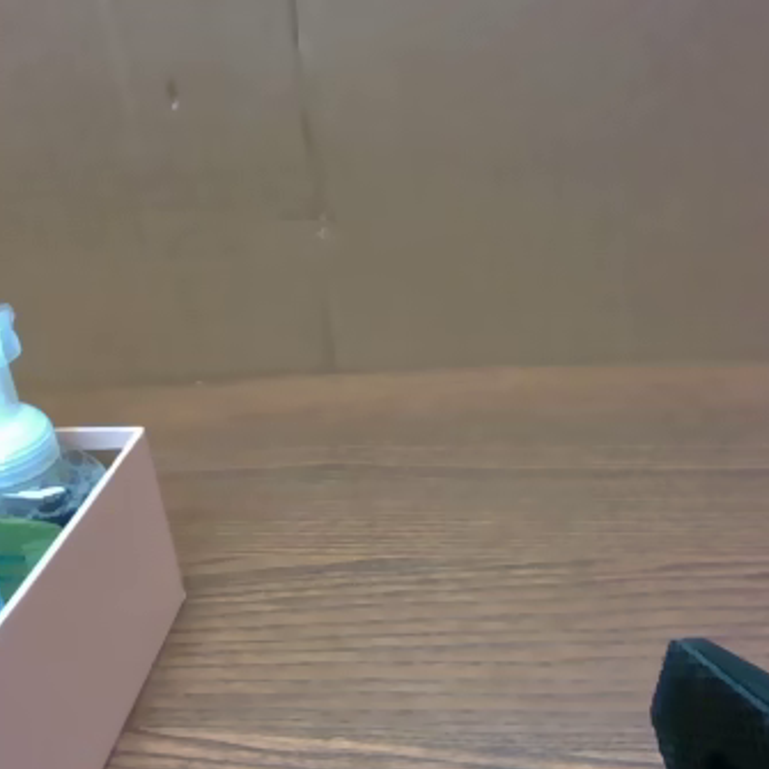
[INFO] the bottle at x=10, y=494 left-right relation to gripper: Left.
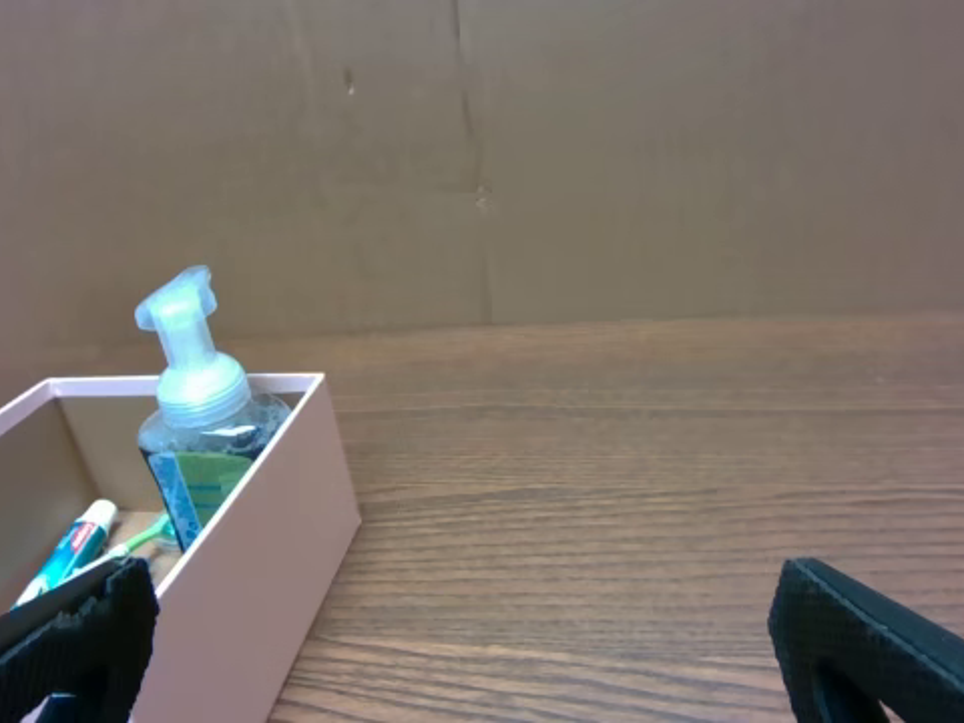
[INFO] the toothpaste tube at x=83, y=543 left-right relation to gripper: Left.
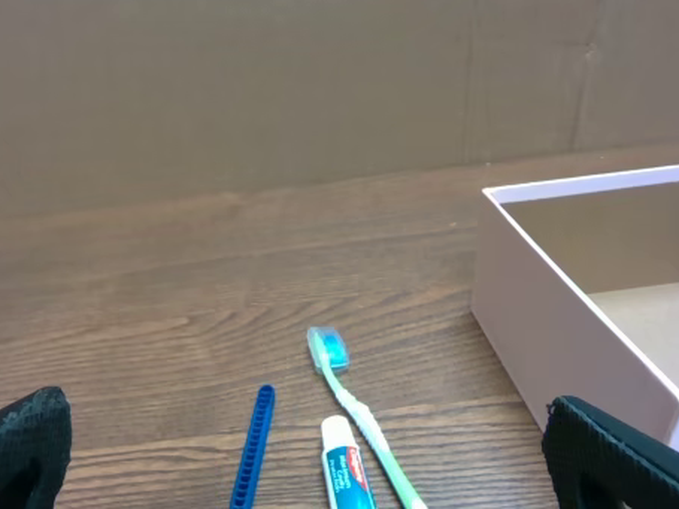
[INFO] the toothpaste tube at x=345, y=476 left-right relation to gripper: Right.
